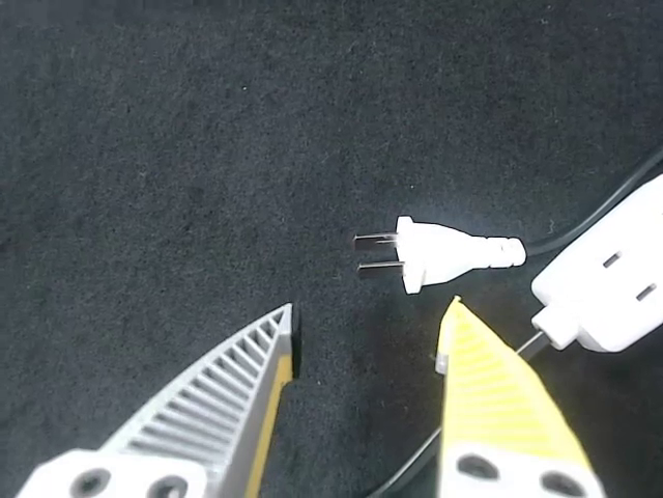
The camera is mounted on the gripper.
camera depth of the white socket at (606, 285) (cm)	12.9
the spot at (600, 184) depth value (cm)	15.5
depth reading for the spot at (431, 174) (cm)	16.4
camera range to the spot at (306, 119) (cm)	17.5
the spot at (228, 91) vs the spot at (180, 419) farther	spot at (228, 91)
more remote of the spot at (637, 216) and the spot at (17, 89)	spot at (17, 89)
